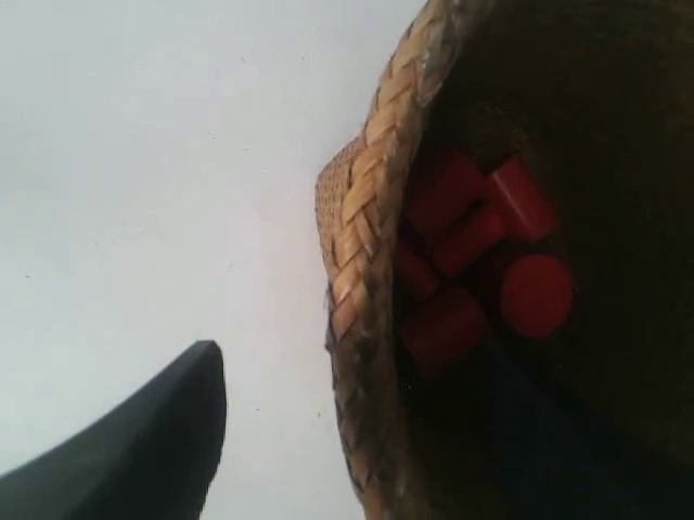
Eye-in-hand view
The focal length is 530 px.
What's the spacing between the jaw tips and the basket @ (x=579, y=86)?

Around 24.8 centimetres.

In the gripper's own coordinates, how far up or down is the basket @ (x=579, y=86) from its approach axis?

Up: 4.5 centimetres.

